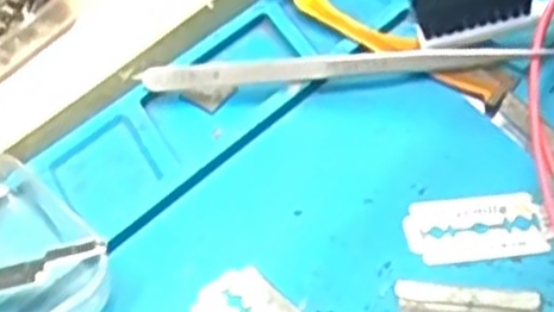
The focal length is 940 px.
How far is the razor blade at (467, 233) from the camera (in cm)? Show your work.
Edge pixels: (404, 236), (545, 223)
Real span ≈ 4.1 cm
Span in the image = √((545 − 404)² + (236 − 223)²) = 142 px
Distance from the camera = focal length × real span ÷ span in the image = 940 × 4.1 ÷ 142 = 27.1 cm
